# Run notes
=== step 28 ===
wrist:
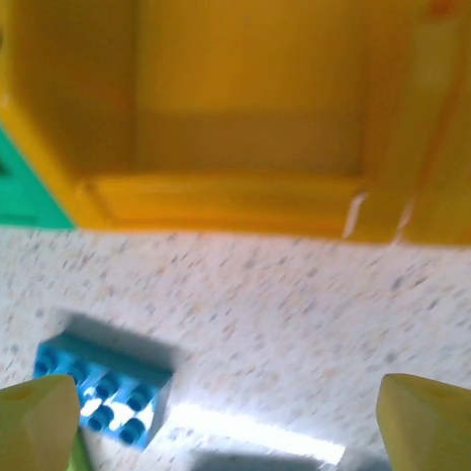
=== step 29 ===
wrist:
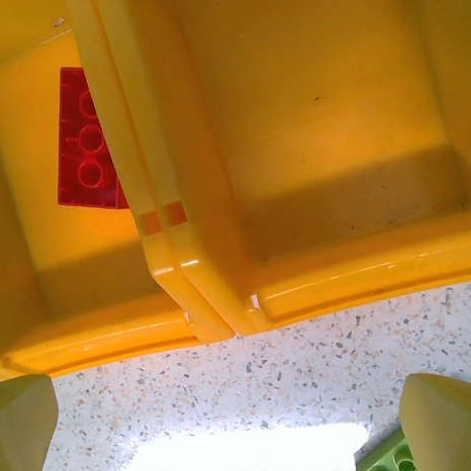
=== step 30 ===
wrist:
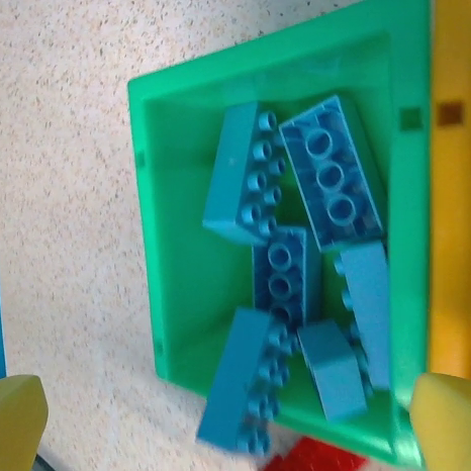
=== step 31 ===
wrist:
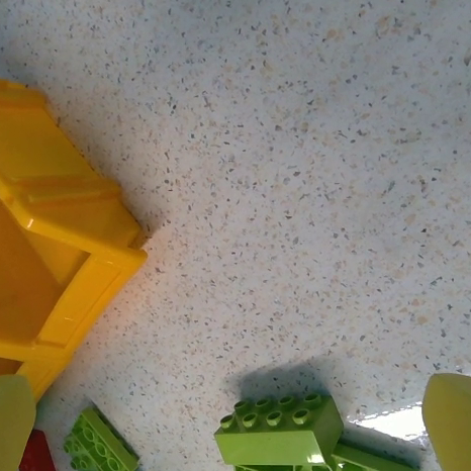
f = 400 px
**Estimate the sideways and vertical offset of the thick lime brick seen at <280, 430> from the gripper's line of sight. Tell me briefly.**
Approximately 2.9 centimeters to the right and 10.1 centimeters down.

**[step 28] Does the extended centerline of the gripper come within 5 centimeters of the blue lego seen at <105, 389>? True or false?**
false

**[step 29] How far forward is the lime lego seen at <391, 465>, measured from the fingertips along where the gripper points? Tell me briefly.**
5.4 centimeters from the fingertips.

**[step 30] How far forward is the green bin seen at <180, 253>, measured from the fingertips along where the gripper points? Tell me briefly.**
Around 10.0 centimeters forward.

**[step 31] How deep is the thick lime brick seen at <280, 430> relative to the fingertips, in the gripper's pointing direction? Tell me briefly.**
Something like 7.1 centimeters.

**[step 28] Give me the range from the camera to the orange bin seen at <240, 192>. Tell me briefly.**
It's roughly 13.4 centimeters from the lens.

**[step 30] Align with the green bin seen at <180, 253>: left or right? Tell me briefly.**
Left.

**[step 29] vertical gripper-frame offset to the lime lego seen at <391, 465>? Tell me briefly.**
10.4 centimeters down in the wrist view.

